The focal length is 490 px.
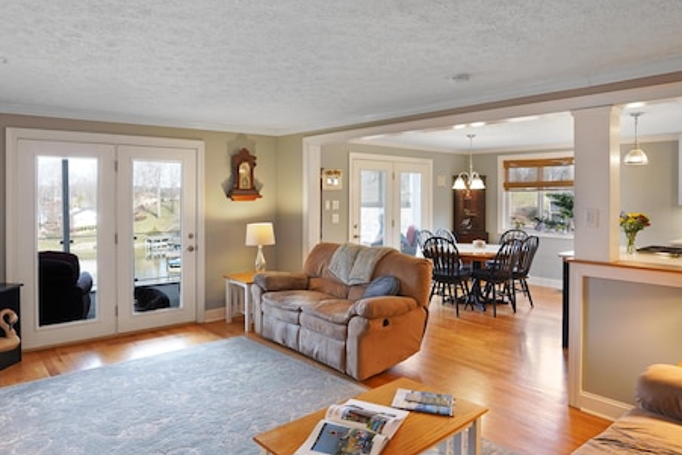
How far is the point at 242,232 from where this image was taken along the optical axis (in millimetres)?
5713

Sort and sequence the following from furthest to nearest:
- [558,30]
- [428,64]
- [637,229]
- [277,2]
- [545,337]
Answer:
[545,337], [637,229], [428,64], [558,30], [277,2]

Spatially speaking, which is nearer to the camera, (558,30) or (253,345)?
(558,30)

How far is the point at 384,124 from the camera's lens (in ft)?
15.6

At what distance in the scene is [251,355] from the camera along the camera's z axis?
4230 millimetres

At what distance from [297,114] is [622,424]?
11.9 feet

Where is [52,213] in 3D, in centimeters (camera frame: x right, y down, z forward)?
(-269, -13, 436)

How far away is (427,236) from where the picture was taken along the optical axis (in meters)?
7.47

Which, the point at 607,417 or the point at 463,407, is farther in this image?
the point at 607,417

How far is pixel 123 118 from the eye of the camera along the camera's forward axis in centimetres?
468

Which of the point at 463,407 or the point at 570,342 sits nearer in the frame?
the point at 463,407

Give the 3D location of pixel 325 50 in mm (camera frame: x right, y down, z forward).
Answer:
(-93, -998, 2788)

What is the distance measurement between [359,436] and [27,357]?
356 cm

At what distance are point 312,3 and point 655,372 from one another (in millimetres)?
2255

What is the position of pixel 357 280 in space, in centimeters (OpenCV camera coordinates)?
(14, 49, 452)

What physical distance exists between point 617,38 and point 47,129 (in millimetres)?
4398

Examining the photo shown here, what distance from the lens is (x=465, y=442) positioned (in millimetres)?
2614

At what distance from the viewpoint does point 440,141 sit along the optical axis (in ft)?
23.3

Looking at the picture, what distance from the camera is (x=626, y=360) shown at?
10.8 feet

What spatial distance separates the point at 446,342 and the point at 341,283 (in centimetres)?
119

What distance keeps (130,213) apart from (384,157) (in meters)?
3.68

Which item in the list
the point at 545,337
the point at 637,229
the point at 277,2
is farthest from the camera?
the point at 545,337

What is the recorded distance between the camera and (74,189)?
4478mm
